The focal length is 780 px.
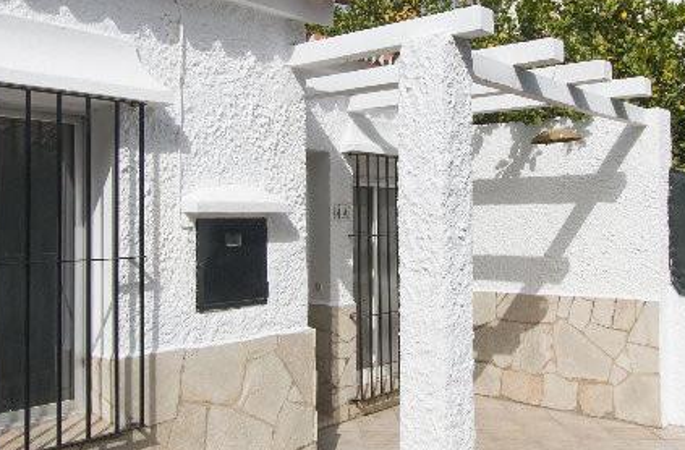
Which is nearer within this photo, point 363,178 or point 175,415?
point 175,415

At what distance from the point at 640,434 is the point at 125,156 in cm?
523

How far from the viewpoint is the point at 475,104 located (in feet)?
23.7

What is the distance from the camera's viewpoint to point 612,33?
789 cm

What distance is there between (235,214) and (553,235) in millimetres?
4053

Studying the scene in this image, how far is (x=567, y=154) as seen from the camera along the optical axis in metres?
7.67

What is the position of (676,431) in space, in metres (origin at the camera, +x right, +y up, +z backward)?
(3.06, -1.88, -7.09)

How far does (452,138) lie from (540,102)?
1.48 metres

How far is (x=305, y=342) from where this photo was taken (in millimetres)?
5486

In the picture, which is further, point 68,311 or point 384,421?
point 384,421

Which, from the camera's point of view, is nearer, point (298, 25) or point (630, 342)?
point (298, 25)

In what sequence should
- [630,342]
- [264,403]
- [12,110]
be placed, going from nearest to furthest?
[12,110]
[264,403]
[630,342]

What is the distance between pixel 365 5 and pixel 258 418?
21.9 ft

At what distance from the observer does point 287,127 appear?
5363 mm

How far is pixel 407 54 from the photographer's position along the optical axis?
4680 mm

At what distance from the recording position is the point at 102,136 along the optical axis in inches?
179

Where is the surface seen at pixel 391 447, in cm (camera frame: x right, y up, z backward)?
(43, -190, -675)

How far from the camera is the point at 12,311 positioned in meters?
4.30

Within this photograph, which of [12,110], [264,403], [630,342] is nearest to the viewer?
[12,110]

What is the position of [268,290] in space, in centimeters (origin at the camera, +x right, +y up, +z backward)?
(-48, -43, -520)

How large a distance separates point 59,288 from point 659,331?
537 cm

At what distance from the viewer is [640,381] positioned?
7271 mm

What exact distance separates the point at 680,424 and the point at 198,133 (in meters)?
5.29
